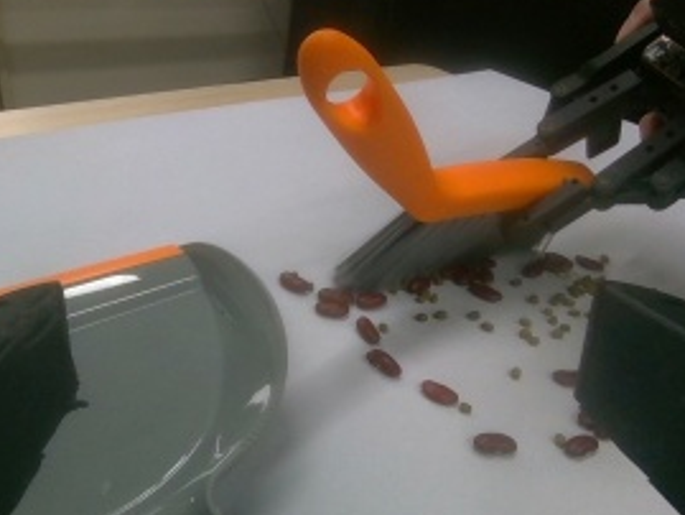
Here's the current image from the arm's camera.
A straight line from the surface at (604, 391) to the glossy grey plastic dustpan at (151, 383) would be 6.6 inches long.
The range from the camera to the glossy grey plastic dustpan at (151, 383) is 8.2 inches.
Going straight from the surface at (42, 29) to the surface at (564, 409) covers 57.8 inches.
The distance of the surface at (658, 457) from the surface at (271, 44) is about 70.7 inches.
